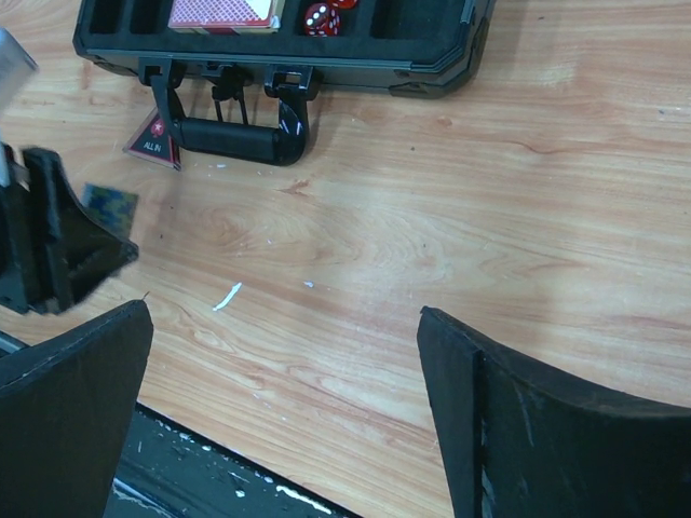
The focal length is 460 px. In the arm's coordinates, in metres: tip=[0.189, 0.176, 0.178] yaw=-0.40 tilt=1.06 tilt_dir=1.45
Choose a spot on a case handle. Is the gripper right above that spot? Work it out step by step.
Case handle: at (262, 145)
Going straight down, the gripper lands at: (411, 311)
Error right in the picture ≈ -0.097 m
Error up in the picture ≈ 0.119 m
Picture right, in the arm's axes = (cos(yaw), sin(yaw)) = (cos(-0.40), sin(-0.40)) = (0.921, -0.389)
Picture up, in the arm's axes = (-sin(yaw), cos(yaw)) = (0.389, 0.921)
Move = error right × picture right + error up × picture up = -0.097 × (0.921, -0.389) + 0.119 × (0.389, 0.921) = (-0.043, 0.147) m
Goal = tip + move = (0.189, 0.176) + (-0.043, 0.147) = (0.146, 0.323) m
Distance to move = √((-0.043)² + 0.147²) = 0.153 m
Lined up (within 0.02 m)? 0.153 ≥ 0.02, so no
